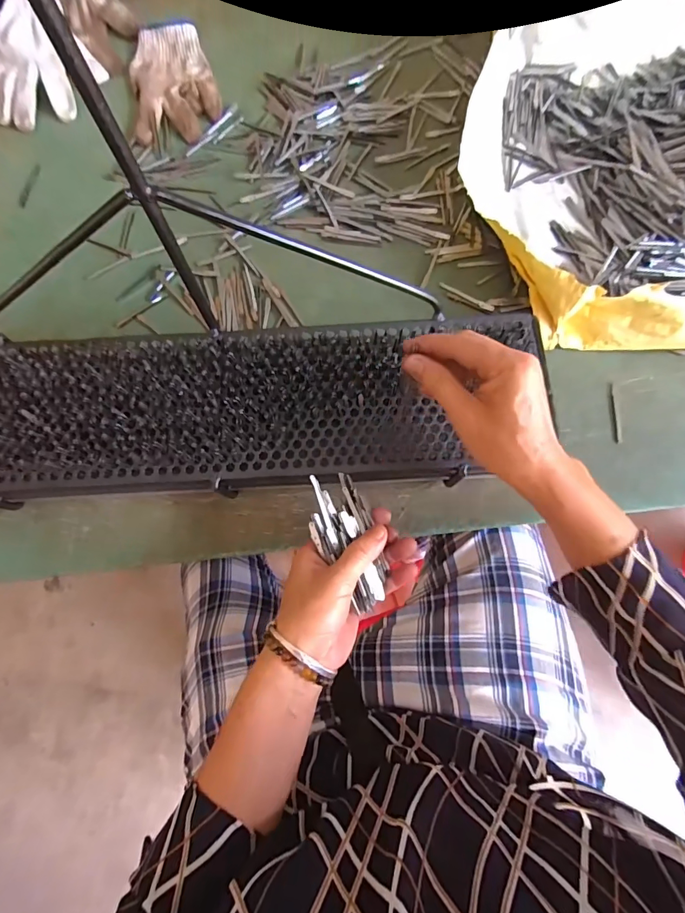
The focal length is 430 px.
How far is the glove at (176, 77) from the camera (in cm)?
55.0
